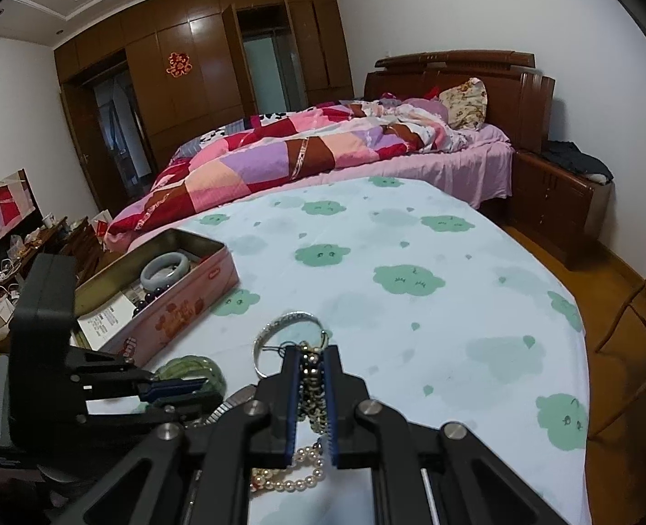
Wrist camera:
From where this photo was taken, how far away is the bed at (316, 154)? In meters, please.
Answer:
Roughly 1.03 m.
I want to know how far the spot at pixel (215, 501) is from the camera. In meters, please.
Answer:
Estimated at 0.04 m.
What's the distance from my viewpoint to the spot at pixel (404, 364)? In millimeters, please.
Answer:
Somewhere near 192 mm.
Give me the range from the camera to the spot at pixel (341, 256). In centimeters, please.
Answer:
32 cm, roughly.
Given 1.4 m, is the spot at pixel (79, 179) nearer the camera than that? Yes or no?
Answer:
No
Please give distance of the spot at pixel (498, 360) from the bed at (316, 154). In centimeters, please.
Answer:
About 100 cm apart.
